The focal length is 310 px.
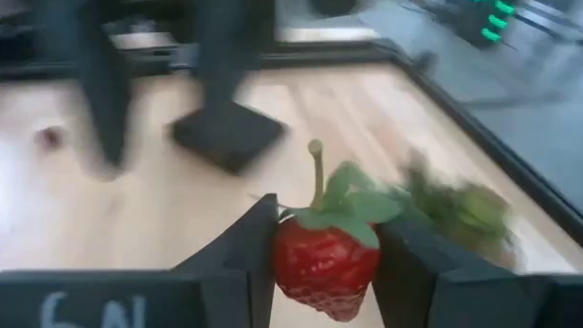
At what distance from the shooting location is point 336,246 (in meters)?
0.077

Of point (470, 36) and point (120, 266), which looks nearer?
point (120, 266)

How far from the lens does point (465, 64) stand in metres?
2.552

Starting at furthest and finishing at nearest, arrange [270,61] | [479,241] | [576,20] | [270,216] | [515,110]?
[576,20], [515,110], [270,61], [479,241], [270,216]

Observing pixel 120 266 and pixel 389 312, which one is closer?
pixel 389 312

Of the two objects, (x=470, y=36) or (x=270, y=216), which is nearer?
(x=270, y=216)

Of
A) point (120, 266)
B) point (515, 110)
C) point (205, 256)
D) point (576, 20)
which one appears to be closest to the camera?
point (205, 256)

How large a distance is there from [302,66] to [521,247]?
432 millimetres

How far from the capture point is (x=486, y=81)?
2371 mm

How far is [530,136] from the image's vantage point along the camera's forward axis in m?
1.895

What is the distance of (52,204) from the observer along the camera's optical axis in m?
0.317

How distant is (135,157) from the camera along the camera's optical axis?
0.376 meters

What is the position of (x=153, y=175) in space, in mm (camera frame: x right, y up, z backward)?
(-162, -14, -357)

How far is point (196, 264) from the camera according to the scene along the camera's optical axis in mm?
61

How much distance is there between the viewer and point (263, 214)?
3.46 inches

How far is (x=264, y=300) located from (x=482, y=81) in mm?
2810

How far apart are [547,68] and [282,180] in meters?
3.213

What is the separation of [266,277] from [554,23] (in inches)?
141.94

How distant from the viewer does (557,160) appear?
5.697ft

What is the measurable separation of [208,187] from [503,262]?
0.289 metres

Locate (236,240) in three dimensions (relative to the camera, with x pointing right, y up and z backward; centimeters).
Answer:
(-1.3, -1.8, -7.2)

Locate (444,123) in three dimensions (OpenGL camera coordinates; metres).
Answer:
(0.236, 0.062, -0.473)

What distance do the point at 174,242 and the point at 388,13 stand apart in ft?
11.978
